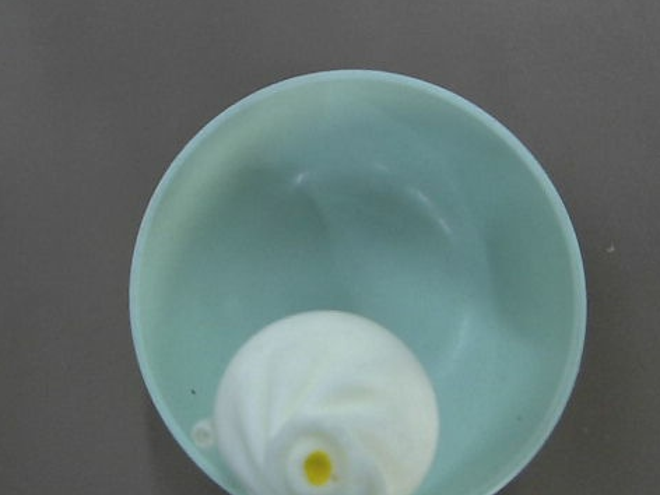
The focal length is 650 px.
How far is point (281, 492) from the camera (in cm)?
18.1
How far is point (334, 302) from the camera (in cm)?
23.9
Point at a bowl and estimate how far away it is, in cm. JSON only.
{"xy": [367, 193], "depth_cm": 24.0}
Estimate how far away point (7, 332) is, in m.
0.277
